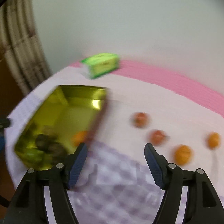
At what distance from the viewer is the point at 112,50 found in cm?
48.2

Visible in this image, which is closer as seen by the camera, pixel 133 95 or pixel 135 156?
pixel 135 156

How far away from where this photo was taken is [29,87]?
87.2 cm

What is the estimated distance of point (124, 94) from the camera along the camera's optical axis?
0.991 feet

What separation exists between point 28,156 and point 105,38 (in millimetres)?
568

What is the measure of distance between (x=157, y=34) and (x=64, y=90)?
405 millimetres

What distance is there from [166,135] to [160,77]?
0.805 feet

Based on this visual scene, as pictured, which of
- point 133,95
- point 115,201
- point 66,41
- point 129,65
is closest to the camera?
point 115,201

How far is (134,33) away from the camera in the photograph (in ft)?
1.183

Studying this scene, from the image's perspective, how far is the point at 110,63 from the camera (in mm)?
379

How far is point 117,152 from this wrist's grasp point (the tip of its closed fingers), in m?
0.072

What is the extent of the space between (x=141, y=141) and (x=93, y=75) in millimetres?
287

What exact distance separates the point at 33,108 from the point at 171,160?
0.443 metres

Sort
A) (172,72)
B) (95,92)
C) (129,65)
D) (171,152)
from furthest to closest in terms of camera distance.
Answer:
(129,65) > (172,72) > (95,92) > (171,152)

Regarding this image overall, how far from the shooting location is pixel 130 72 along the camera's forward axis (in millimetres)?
392

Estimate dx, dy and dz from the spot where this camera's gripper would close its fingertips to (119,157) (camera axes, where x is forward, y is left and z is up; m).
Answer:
(0.056, -0.008, -0.042)

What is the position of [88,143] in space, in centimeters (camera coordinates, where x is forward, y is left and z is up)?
(18.2, 4.3, -5.6)

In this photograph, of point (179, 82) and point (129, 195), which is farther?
point (179, 82)

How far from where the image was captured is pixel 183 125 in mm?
212

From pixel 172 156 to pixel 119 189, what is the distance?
0.118 metres

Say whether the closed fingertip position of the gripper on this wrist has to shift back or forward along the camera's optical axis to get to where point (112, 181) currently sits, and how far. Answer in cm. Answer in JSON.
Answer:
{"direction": "forward", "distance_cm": 2.7}

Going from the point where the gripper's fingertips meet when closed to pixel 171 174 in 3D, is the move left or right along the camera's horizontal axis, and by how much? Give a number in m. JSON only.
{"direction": "right", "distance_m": 0.039}

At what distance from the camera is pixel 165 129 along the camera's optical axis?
0.213m

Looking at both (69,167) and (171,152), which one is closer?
(69,167)

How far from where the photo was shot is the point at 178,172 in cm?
5.9

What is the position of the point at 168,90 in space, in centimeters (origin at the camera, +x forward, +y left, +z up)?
(30.2, -18.1, 7.0)

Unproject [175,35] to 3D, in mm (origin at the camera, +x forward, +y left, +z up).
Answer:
(269, -234, 293)
